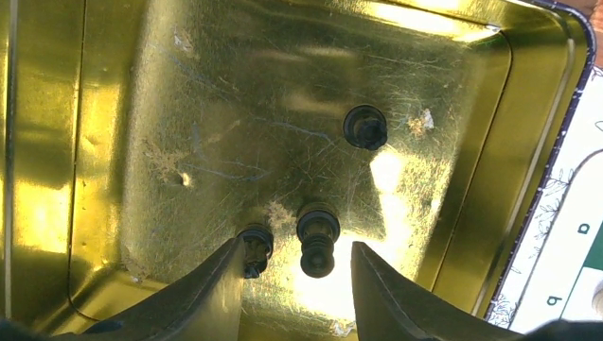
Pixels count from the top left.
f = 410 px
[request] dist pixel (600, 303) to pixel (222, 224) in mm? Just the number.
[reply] 178
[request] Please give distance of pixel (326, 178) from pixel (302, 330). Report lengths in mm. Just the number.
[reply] 77
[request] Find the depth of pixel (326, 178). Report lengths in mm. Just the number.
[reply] 174
